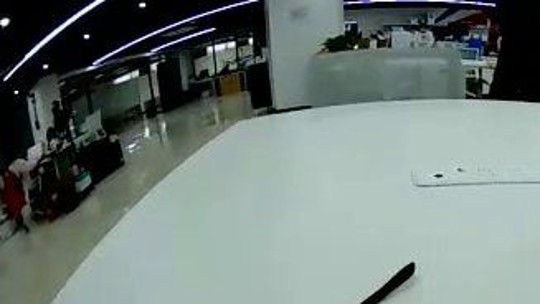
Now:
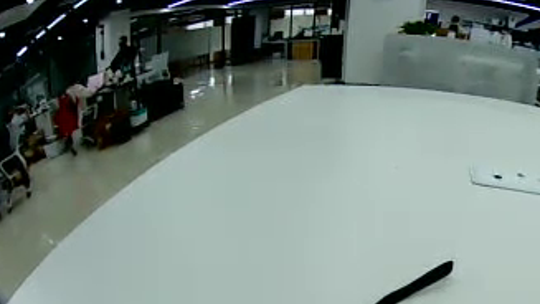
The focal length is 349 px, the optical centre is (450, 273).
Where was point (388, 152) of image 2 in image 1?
[332, 172]
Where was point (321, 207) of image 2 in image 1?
[279, 237]
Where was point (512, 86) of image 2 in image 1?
[440, 83]
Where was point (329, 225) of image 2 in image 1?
[291, 252]
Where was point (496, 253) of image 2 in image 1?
[452, 247]
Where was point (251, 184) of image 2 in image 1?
[209, 228]
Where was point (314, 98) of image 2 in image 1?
[250, 132]
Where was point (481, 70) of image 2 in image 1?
[407, 73]
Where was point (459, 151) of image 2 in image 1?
[400, 157]
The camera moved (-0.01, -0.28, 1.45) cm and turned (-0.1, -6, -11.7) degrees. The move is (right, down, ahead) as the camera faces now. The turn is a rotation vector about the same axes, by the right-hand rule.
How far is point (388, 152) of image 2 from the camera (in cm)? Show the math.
Match in image 1: (332, 172)
Lens distortion: too large to triangulate
Depth ≈ 43.3 cm
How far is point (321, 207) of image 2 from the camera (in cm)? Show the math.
Match in image 1: (279, 237)
Lens distortion: too large to triangulate
Depth ≈ 30.6 cm
